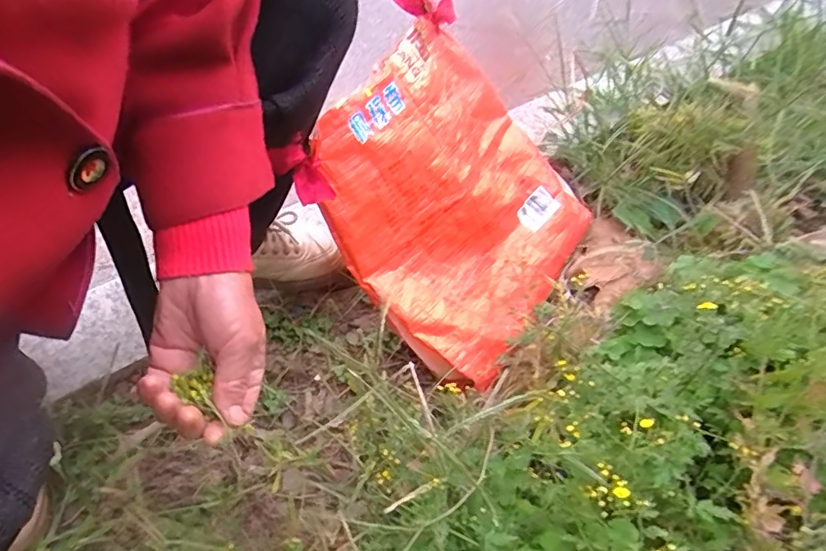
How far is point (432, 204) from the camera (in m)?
0.642
